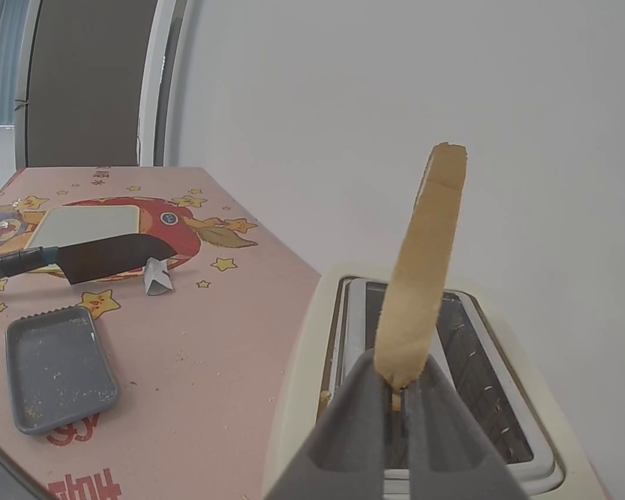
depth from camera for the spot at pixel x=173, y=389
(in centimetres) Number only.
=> 29.4
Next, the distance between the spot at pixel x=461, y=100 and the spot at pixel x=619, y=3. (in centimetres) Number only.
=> 18.7
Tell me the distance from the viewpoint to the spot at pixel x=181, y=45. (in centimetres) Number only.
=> 135.3
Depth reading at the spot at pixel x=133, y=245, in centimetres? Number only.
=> 41.6
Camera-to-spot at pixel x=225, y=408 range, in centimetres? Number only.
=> 28.6
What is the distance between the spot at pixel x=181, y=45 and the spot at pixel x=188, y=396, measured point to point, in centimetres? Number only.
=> 167.5
